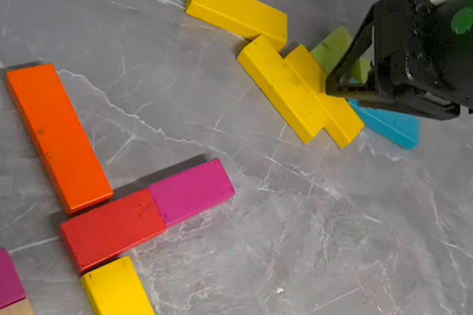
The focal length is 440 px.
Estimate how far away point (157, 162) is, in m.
0.319
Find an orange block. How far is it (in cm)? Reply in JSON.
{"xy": [39, 96], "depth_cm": 27.8}
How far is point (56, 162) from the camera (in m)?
0.273
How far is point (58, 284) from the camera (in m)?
0.268
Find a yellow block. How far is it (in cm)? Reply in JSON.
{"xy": [114, 290], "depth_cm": 26.8}
